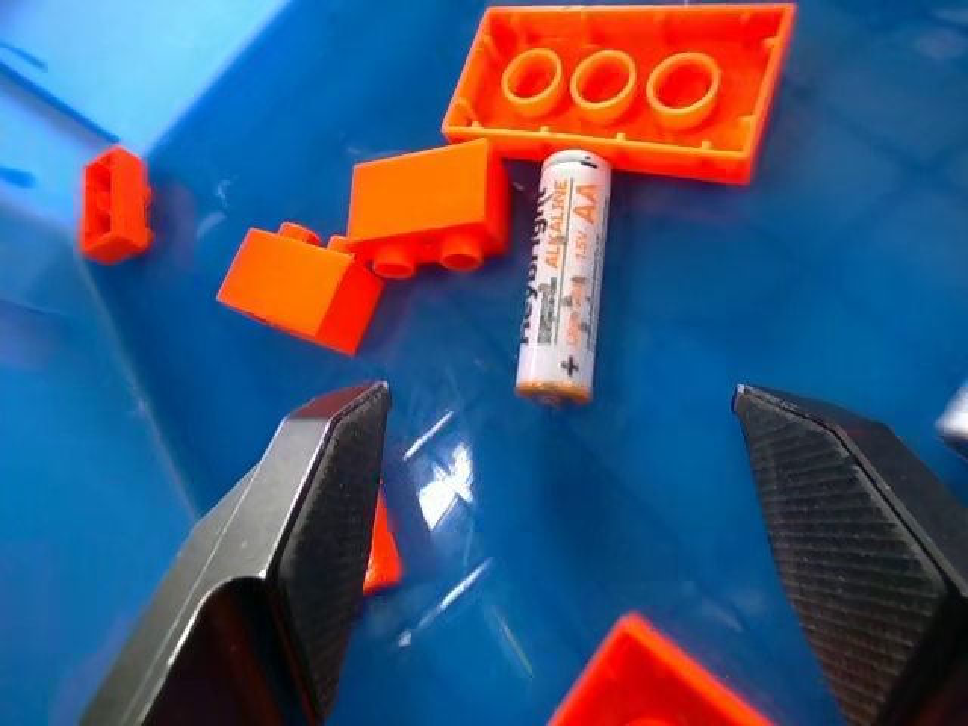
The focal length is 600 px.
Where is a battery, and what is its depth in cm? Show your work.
Position in the image: (560, 331)
Endpoints: (552, 403), (575, 150)
Size in the image = √((575 - 552)² + (403 - 150)²) = 254 px
Actual size ≈ 5.4 cm
Distance from the camera = focal length · actual size / size in the image = 600 · 5.4 / 254 = 12.8 cm
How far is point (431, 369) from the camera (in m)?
0.140
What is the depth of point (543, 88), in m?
0.142
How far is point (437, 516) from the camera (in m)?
0.129
